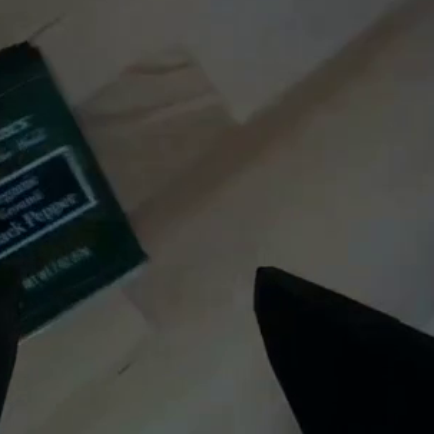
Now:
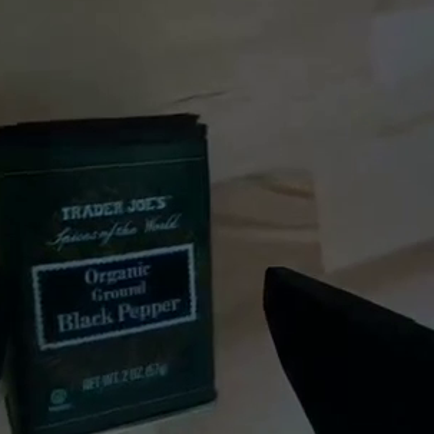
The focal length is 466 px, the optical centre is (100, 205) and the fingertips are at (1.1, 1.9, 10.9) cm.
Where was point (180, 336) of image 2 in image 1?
[89, 221]
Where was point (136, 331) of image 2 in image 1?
[49, 230]
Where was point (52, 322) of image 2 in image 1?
out of view
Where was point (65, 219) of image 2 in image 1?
out of view
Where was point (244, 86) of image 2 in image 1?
out of view
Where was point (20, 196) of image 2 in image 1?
out of view
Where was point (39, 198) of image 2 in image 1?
out of view
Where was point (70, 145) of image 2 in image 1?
out of view
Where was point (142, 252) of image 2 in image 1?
[24, 168]
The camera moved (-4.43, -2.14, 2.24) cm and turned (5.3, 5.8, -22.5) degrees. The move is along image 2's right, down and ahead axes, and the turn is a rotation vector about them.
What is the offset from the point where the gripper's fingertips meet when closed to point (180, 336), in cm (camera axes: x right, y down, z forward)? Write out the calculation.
Match in image 1: (89, 221)
Lens distortion: small
Without the rotation = (89, 221) rotated by (-5.3, -5.8, 22.5) degrees = (29, 249)
Disparity in x = 29 − 180 = -151 px
Pixels from centre = 29 − 100 = -71 px
Depth = (focal length × move right − pixels from centre × move ahead) / disparity = (466 × (-4.43) − (-71) × 2.24) / (-151) = (-2064.38 − (-159.04)) / (-151) = -1905.34 / (-151) = 12.6 cm
Right of the camera = (x − centre x) × depth / focal length = (180 − 100) × 12.6 / 466 = 2.2 cm
Down from the camera = (y − centre y) × depth / focal length = (336 − 205) × 12.6 / 466 = 3.5 cm
Offset = (right, down, depth) − fingertips = (2.2, 3.5, 12.6) − (1.1, 1.9, 10.9) = (1.1, 1.6, 1.7) cm
Between the fingers? no
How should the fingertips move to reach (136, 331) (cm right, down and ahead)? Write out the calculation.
Match in image 1: (49, 230)
Lens distortion: small
Without the rotation = (49, 230) rotated by (-5.3, -5.8, 22.5) degrees = (-13, 242)
Disparity in x = -13 − 136 = -149 px
Pixels from centre = -13 − 100 = -113 px
Depth = (focal length × move right − pixels from centre × move ahead) / disparity = (466 × (-4.43) − (-113) × 2.24) / (-149) = (-2064.38 − (-253.12)) / (-149) = -1811.26 / (-149) = 12.2 cm
Right of the camera = (x − centre x) × depth / focal length = (136 − 100) × 12.2 / 466 = 0.9 cm
Down from the camera = (y − centre y) × depth / focal length = (331 − 205) × 12.2 / 466 = 3.3 cm
Offset = (right, down, depth) − fingertips = (0.9, 3.3, 12.2) − (1.1, 1.9, 10.9) = (-0.2, 1.4, 1.3) cm
Between the fingers? maybe
